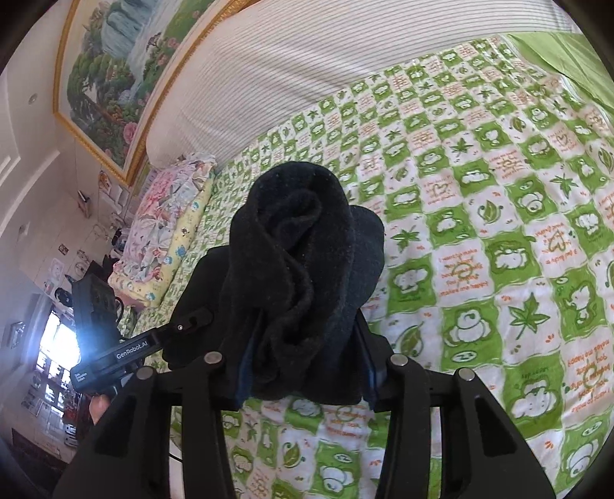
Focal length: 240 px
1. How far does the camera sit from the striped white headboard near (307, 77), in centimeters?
About 43.1 centimeters.
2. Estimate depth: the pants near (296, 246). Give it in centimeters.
About 11.3 centimeters.
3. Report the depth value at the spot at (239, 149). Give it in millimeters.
About 648 millimeters.
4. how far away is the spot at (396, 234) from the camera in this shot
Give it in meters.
About 0.205 meters.
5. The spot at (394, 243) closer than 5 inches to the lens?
No.
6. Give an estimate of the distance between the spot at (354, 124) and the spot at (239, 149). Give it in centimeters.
About 39.9 centimeters.
